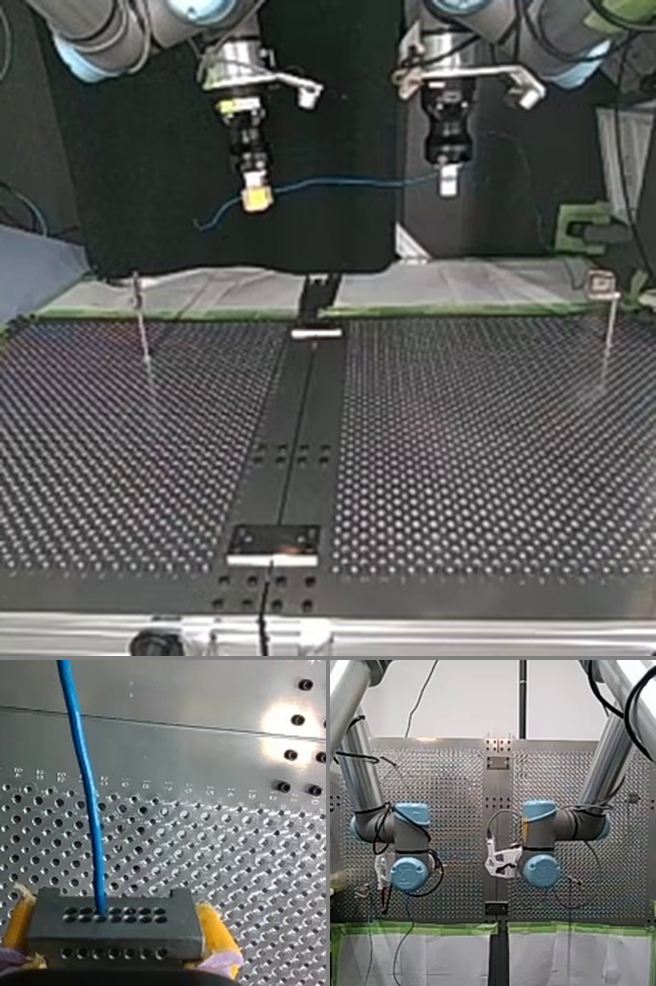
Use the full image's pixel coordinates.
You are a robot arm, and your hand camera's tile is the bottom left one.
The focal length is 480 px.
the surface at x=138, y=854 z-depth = 18.6 in.
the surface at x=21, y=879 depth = 18.3 in.
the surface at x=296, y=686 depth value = 17.5 in.
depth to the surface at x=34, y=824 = 17.8 in.
